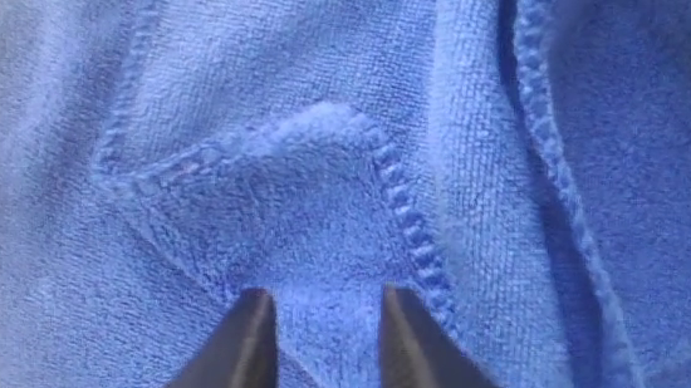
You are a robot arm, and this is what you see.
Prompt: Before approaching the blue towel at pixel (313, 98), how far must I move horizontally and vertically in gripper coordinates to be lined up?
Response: It's 0.3 centimeters to the left and 3.8 centimeters up in the gripper's frame.

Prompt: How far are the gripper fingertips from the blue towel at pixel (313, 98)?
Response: Distance is 5.0 centimeters.

